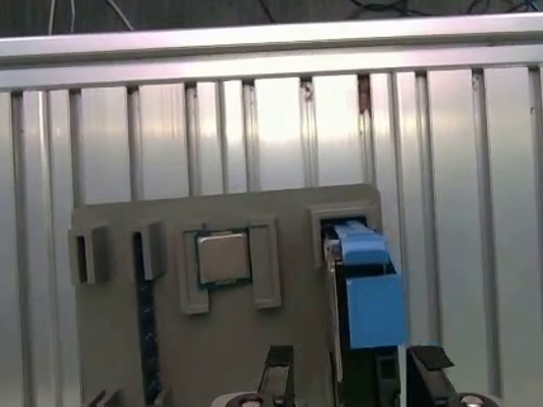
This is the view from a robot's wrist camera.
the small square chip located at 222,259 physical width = 0.03 meters
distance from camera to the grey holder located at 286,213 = 0.34 meters
